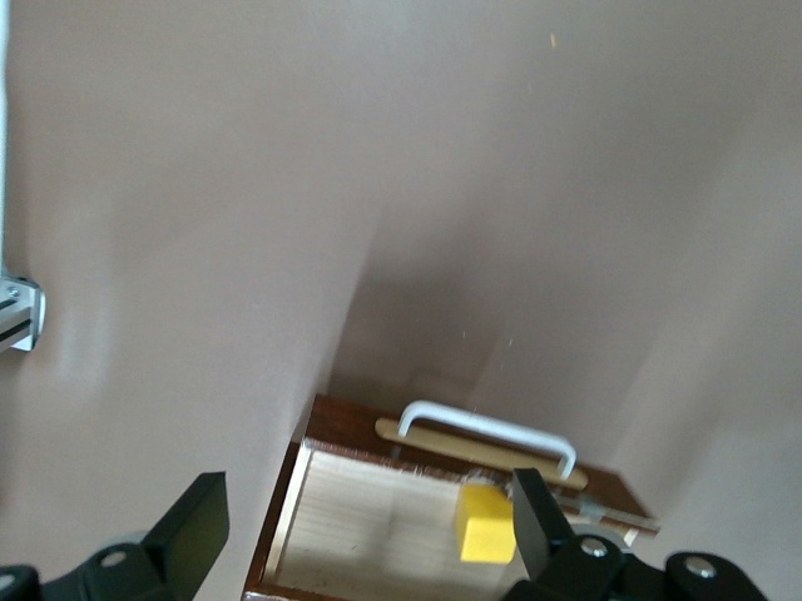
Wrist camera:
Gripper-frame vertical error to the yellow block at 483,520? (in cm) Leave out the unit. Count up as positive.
-17
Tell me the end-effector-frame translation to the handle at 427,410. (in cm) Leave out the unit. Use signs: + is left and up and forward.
(-3, -6, 26)
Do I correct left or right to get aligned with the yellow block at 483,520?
right
